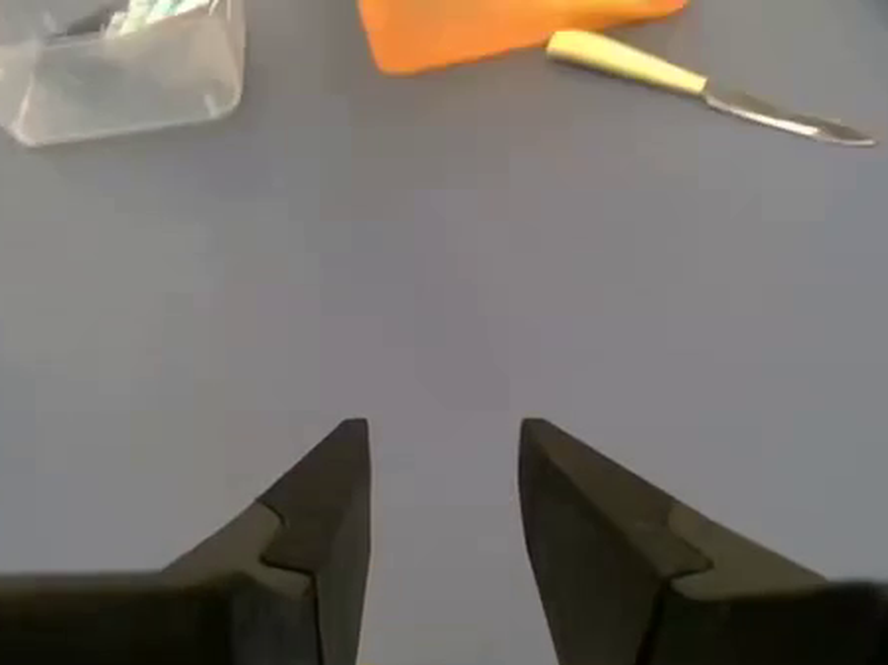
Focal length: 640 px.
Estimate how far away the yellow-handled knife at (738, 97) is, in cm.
41.0
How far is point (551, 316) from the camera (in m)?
0.366
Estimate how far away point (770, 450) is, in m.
0.314
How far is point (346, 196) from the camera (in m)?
0.426
